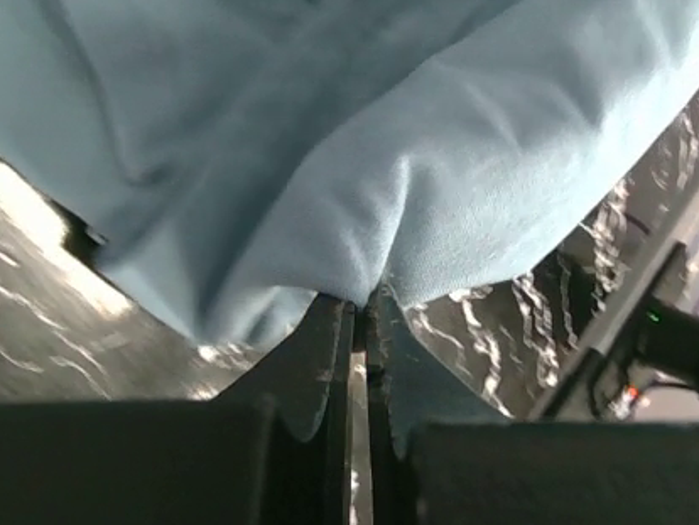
The distance between the lens and pixel (x=124, y=211) is 0.223 m.
A straight line from pixel (x=470, y=216) to pixel (x=124, y=211) would be 0.128 m long.
The estimated depth of pixel (x=286, y=259) from the camera is 0.136 m.
